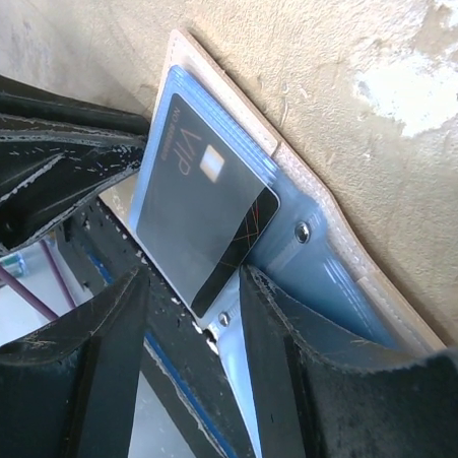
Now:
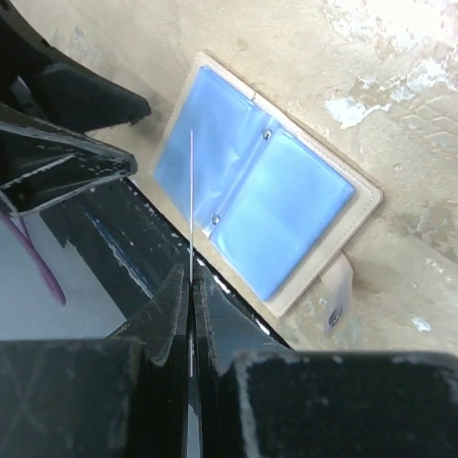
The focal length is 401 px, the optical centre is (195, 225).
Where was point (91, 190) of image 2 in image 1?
[88, 227]
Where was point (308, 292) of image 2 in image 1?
hidden
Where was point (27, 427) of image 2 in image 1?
on the gripper
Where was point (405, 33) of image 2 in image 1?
out of view
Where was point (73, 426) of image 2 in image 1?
on the gripper
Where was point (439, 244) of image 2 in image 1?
out of view
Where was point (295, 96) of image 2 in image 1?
[292, 73]
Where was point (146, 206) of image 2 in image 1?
[138, 256]
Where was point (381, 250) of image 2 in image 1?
out of view
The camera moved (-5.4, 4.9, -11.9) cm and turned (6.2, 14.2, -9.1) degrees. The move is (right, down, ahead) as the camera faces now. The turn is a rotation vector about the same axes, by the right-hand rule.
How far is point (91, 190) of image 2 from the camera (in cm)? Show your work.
Same point in image 1: (88, 227)
Lens distortion: small
With the camera's turn undone = (88, 227) rotated by (-6.2, -14.2, 9.1) degrees = (-31, 246)
Shift in x = -31 - 91 = -122 px
Pixels from centre = -31 - 195 = -226 px
Depth = (focal length · move right - pixels from centre · move ahead) / shift = (401 · (-5.4) - (-226) · (-11.9)) / (-122) = (-2165.4 - 2689.4) / (-122) = -4854.8 / (-122) = 39.8 cm
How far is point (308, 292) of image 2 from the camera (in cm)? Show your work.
Same point in image 1: hidden, so can't triangulate
Depth by eye ≈ 24.5 cm
